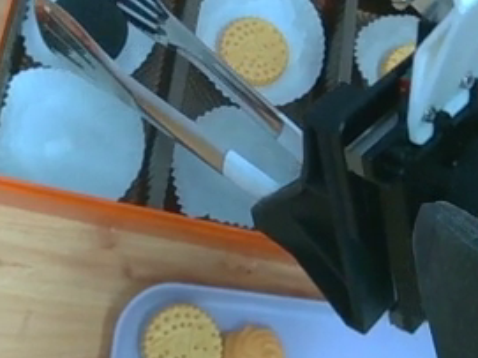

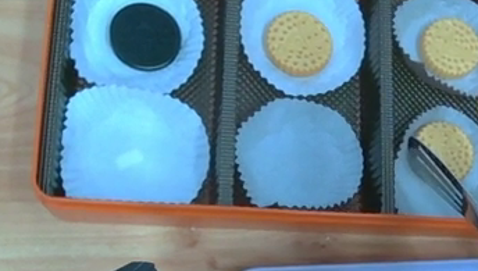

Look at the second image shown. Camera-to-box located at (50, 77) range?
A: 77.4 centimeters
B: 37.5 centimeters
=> B: 37.5 centimeters
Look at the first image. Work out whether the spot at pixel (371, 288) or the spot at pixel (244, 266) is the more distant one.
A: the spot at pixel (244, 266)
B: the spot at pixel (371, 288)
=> A: the spot at pixel (244, 266)
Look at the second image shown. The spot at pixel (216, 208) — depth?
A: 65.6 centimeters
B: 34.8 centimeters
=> B: 34.8 centimeters
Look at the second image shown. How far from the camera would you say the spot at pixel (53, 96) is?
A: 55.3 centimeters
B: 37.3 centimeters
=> B: 37.3 centimeters
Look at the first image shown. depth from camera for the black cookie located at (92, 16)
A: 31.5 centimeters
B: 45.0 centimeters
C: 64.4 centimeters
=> B: 45.0 centimeters
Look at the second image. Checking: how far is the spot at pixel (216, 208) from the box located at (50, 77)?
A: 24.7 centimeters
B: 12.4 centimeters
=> B: 12.4 centimeters
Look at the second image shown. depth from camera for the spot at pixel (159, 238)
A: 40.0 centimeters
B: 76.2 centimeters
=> A: 40.0 centimeters
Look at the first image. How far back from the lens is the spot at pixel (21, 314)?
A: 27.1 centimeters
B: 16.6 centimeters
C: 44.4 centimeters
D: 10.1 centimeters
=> C: 44.4 centimeters
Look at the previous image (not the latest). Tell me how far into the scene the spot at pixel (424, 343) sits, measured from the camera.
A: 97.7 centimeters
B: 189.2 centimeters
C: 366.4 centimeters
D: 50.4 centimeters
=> D: 50.4 centimeters
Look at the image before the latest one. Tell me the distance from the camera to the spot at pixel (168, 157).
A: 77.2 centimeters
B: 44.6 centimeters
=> B: 44.6 centimeters
